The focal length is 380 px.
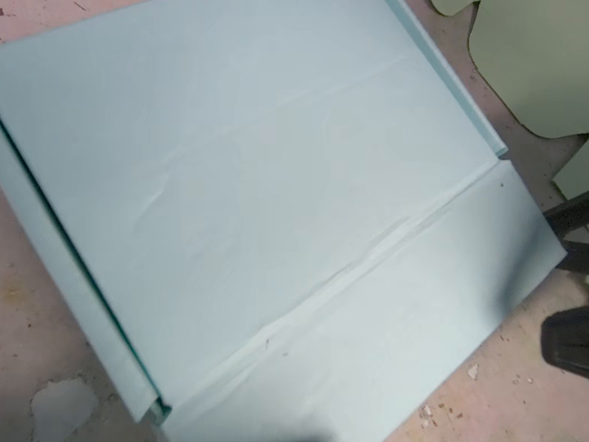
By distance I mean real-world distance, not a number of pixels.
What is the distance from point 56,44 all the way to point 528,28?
0.283 m

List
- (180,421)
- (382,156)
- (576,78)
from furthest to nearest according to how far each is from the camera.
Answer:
(576,78)
(382,156)
(180,421)

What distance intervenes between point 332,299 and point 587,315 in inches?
2.77

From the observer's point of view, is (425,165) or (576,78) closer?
(425,165)

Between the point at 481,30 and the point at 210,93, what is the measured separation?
20.7 centimetres

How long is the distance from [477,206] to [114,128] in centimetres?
12.2

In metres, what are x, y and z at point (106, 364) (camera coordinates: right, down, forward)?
(-0.046, 0.033, 0.086)

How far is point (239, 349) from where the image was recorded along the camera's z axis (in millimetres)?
96

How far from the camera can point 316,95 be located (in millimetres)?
133

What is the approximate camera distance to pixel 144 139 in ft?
0.351

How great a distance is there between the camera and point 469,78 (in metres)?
0.237

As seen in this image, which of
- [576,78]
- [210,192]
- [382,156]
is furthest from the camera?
[576,78]

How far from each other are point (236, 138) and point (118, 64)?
0.130 ft

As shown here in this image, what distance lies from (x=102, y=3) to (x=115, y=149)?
0.326 feet

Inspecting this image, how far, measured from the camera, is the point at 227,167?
4.45 inches

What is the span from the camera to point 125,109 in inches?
4.26

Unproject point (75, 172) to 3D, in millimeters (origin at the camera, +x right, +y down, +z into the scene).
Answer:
(-58, -12, 98)

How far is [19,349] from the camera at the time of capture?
4.36 inches

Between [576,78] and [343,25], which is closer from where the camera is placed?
[343,25]

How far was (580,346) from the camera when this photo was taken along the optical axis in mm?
114

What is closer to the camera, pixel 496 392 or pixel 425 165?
pixel 425 165

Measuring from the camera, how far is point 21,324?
4.47 inches

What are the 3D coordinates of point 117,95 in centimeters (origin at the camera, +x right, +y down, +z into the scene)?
(-5.2, -3.3, 10.9)
